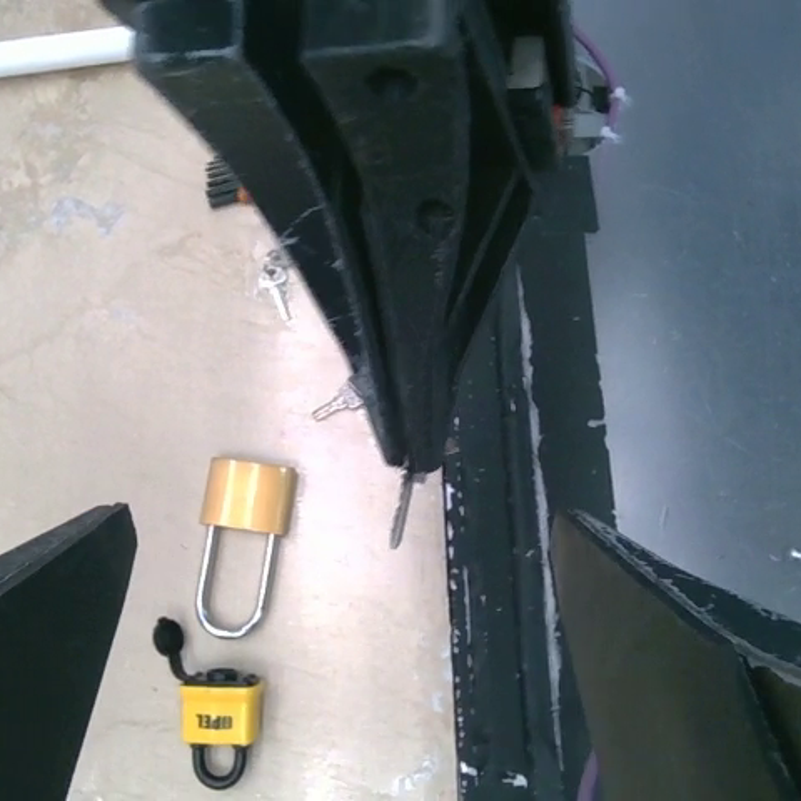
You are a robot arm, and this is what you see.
**How much further along its pointing direction must the tool tip go to reach the level of the key seen at (x=324, y=409)? (Unit: millimetres)**
252

**In which direction and by how much should the end effector translate sideways to align with the key seen at (x=324, y=409)? (Unit: millimetres)**
29 left

**Which way is the yellow padlock seen at (x=246, y=504), left or right of the gripper jaws?**
left

